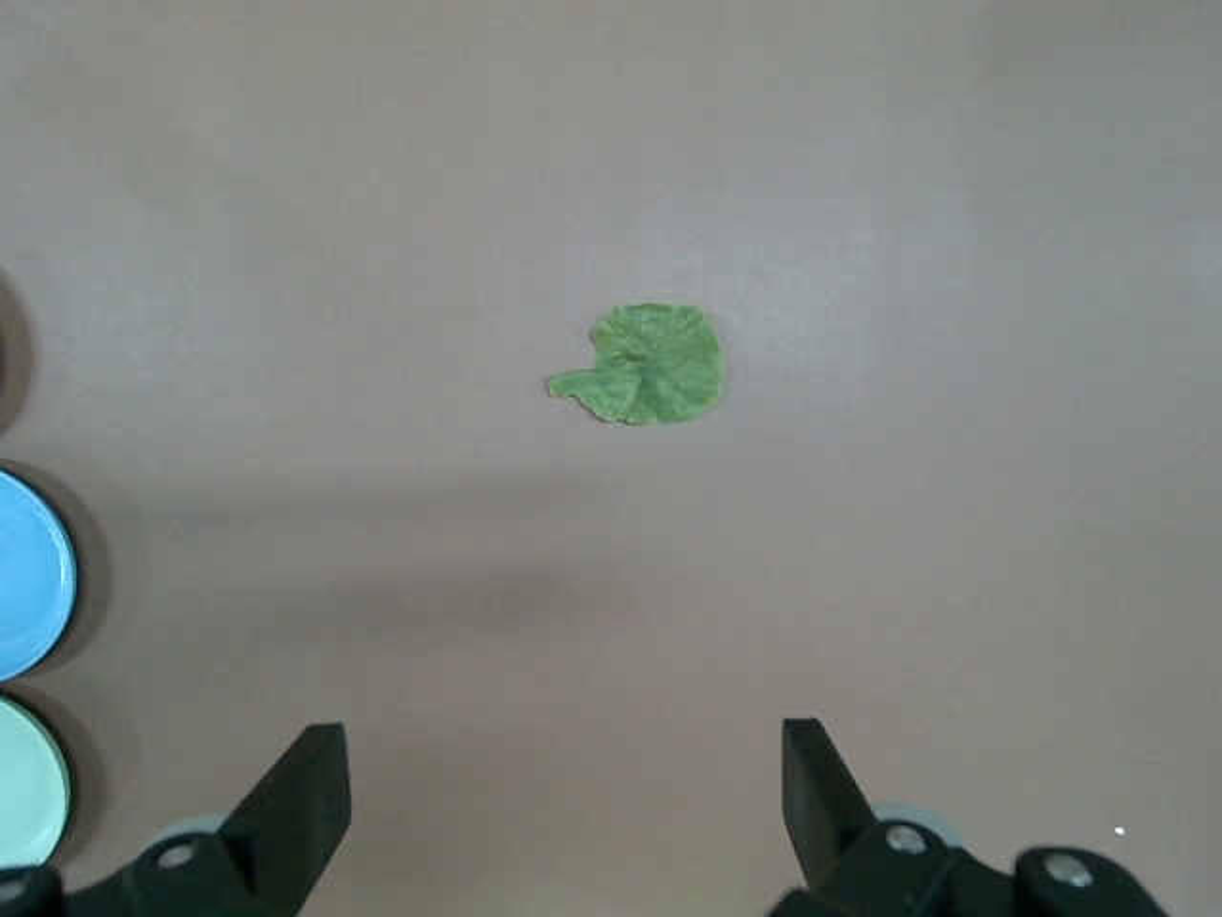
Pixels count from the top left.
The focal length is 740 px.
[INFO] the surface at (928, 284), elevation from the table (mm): 0
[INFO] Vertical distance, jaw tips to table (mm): 475
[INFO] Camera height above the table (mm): 631
